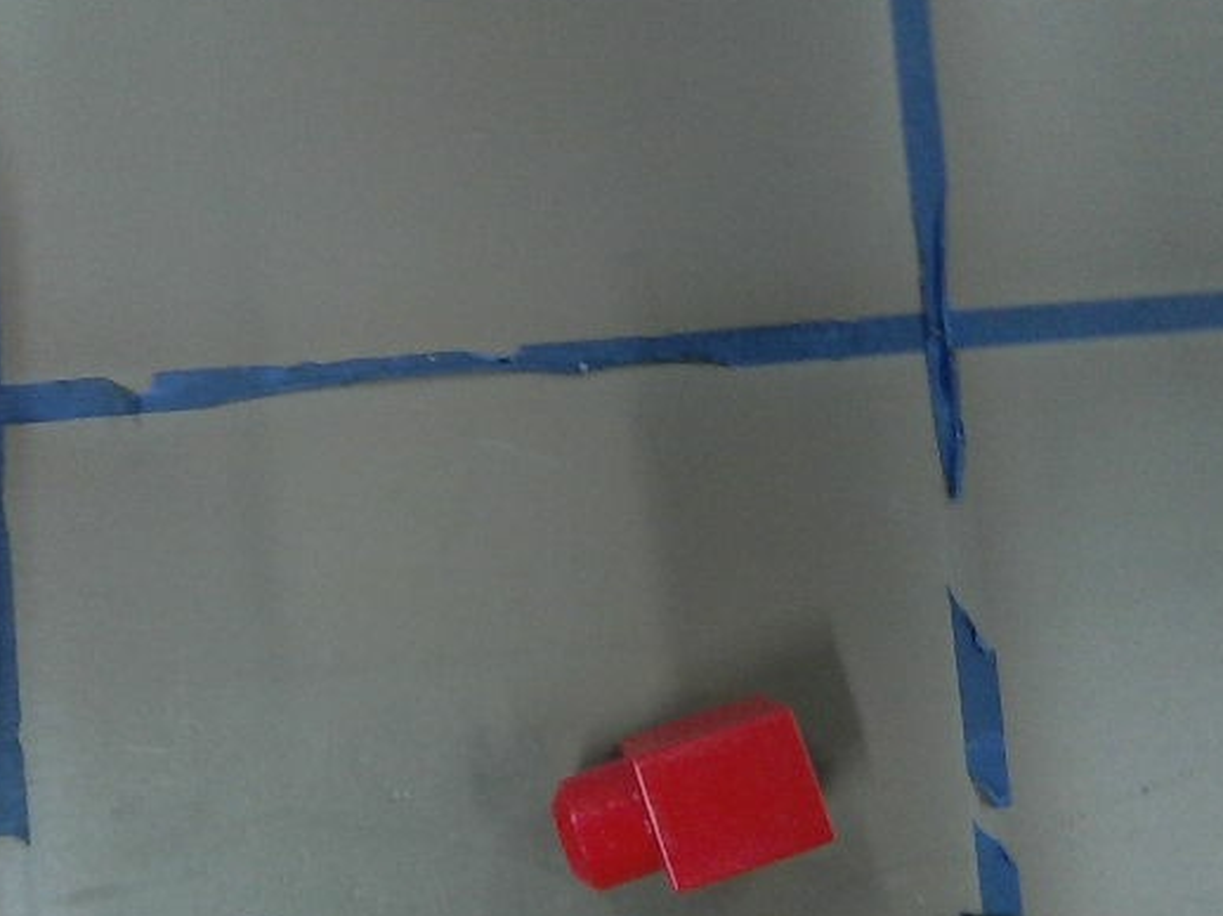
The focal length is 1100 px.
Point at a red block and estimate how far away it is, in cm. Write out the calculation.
Pixel: (709, 796)
Edges: (565, 845), (810, 763)
Span in pixels = √((810 − 565)² + (845 − 763)²) = 258 px
True span ≈ 5.7 cm
Depth = focal length × true span ÷ span in pixels = 1100 × 5.7 ÷ 258 = 24.3 cm
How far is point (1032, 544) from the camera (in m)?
0.28
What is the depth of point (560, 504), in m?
0.27
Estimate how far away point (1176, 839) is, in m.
0.27
